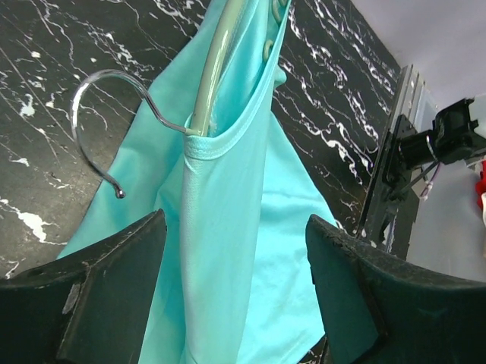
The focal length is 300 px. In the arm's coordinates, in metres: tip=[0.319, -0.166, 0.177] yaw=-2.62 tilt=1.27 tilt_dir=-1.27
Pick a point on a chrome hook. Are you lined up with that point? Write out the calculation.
Chrome hook: pixel (105, 73)
Spot straight below the gripper: (186, 236)
Error right in the image ≈ -0.055 m
Error up in the image ≈ 0.169 m
Image right, in the arm's axes = (cos(yaw), sin(yaw)) = (cos(-2.62), sin(-2.62)) = (-0.867, -0.498)
Image up, in the arm's axes = (-sin(yaw), cos(yaw)) = (0.498, -0.867)
Move = error right · image right + error up · image up = -0.055 · (-0.867, -0.498) + 0.169 · (0.498, -0.867) = (0.132, -0.119) m
New position = tip + move = (0.319, -0.166) + (0.132, -0.119) = (0.451, -0.285) m
Length of the move = √(0.132² + (-0.119)²) = 0.178 m
Lined up (within 0.02 m)? 0.178 ≥ 0.02, so no
